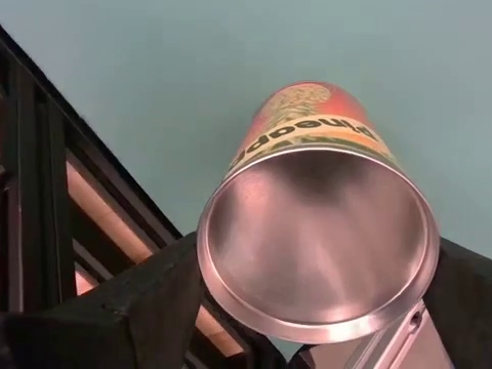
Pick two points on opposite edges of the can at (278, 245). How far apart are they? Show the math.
Real span ~ 6.2 cm
Opposite edges: (210, 291), (397, 165)
Span in pixels = sqrt((397 - 210)**2 + (291 - 165)**2) = 225 px
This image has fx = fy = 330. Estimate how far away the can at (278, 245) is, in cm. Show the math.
Distance from the camera = focal length * real span / span in pixels = 330 * 6.2 / 225 = 9.1 cm
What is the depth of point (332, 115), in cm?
10.5
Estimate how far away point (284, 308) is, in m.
0.099
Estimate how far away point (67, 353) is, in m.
0.045
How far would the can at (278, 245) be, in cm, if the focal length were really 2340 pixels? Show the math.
Distance from the camera = focal length * real span / span in pixels = 2340 * 6.2 / 225 = 64.5 cm
